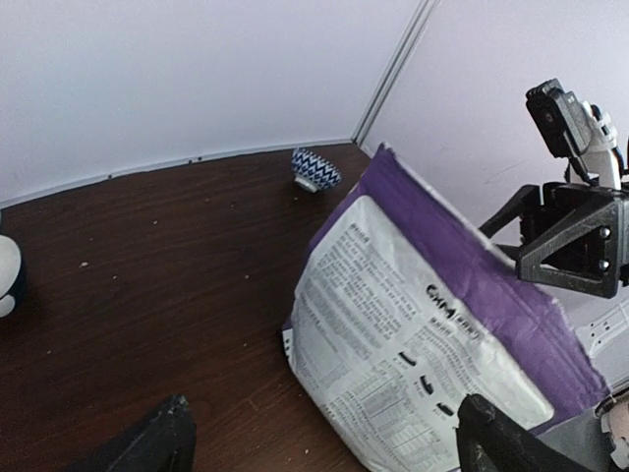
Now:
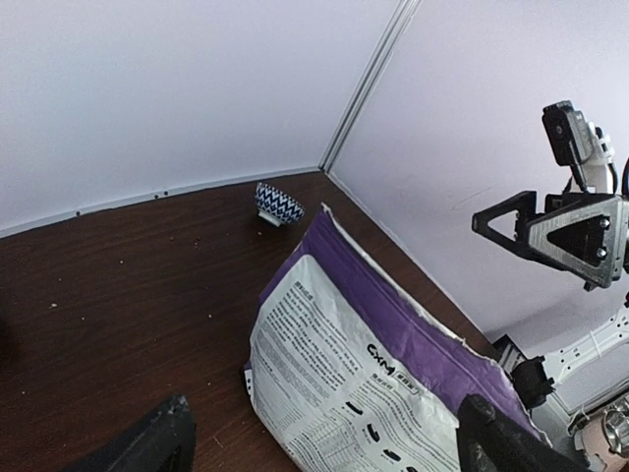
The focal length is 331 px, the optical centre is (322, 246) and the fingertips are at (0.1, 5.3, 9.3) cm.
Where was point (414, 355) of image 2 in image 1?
[477, 294]
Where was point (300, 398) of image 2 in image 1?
[348, 351]
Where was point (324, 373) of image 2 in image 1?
[378, 320]
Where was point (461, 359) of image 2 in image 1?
[525, 296]
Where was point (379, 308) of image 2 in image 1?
[443, 244]
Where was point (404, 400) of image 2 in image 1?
[462, 346]
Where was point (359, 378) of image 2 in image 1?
[416, 323]
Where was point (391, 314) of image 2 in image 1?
[455, 250]
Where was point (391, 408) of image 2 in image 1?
[448, 356]
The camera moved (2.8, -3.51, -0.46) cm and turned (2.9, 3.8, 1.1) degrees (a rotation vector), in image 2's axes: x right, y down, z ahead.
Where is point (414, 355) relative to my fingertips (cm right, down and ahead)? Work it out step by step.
Same point in image 1: (477, 294)
Lens distortion: too large to triangulate
Depth: about 21.7 cm
Right of the camera: about 6.4 cm
Down from the camera: about 7.7 cm
From the fingertips = (right, down, depth) - fingertips = (6.4, 7.7, 21.7) - (0.1, 5.3, 9.3) = (6.3, 2.4, 12.4) cm
If I closed now, would that point be between the fingertips? no
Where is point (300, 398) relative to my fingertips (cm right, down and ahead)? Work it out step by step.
Same point in image 1: (348, 351)
Lens distortion: too large to triangulate
Depth: about 29.4 cm
Right of the camera: about -2.2 cm
Down from the camera: about 14.6 cm
From the fingertips = (right, down, depth) - fingertips = (-2.2, 14.6, 29.4) - (0.1, 5.3, 9.3) = (-2.3, 9.3, 20.1) cm
If I closed now, would that point be between the fingertips? no
